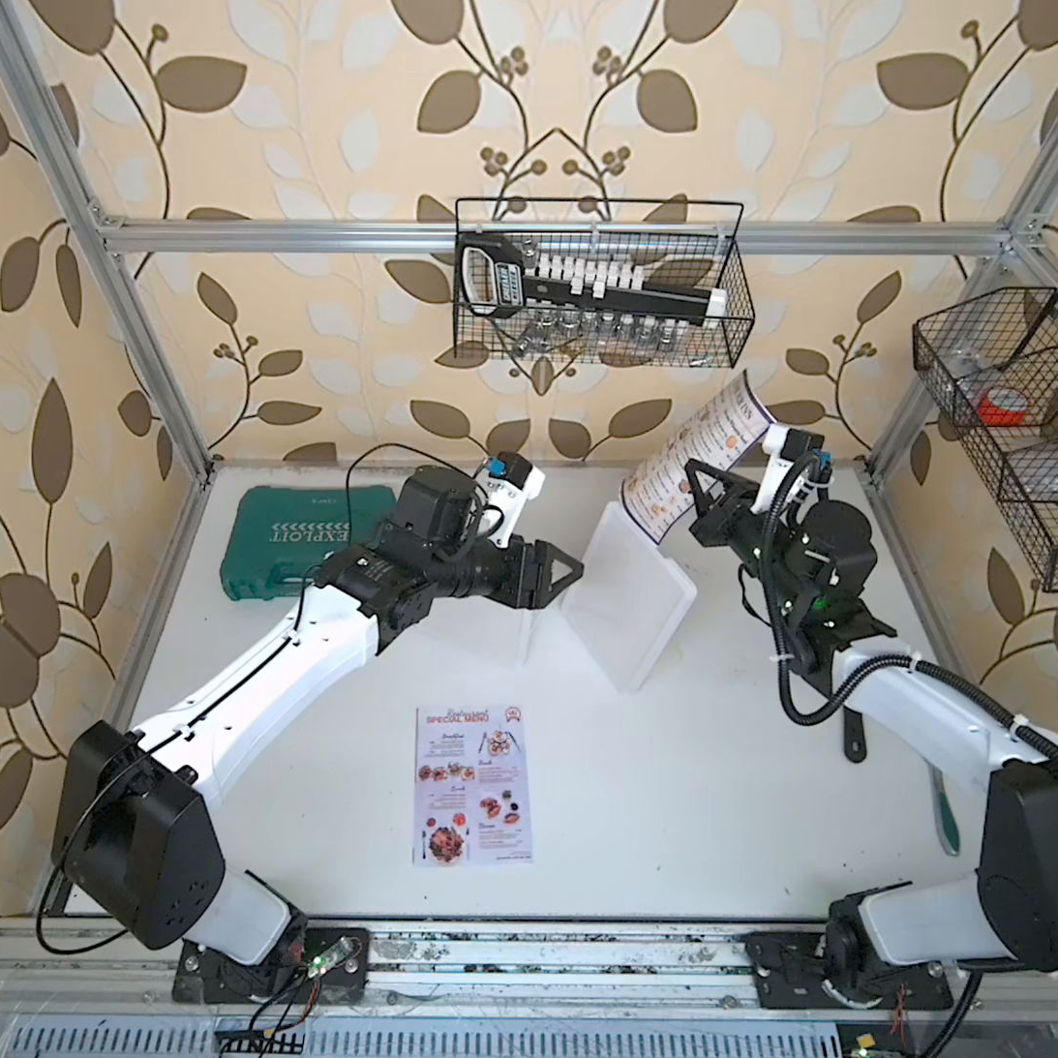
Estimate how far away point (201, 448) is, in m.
1.233
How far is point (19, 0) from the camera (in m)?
0.759
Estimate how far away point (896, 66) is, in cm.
79.3
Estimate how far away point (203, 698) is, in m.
0.475
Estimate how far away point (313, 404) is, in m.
1.178
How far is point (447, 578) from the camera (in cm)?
64.9
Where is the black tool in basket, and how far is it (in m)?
(495, 280), 0.869 m
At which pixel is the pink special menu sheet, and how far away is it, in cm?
(470, 787), 88.1 cm
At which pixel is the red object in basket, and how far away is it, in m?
(997, 406), 0.820 m
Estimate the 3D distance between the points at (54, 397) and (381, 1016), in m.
0.804
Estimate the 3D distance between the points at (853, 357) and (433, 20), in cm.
74.6
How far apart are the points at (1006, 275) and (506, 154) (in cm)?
66.6
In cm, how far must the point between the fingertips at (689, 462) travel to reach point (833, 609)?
22.3
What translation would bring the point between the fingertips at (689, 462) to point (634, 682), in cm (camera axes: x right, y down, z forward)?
-3.6, 27.5, 13.5
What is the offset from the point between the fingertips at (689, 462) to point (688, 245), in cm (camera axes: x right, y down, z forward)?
3.2, -29.3, 12.2
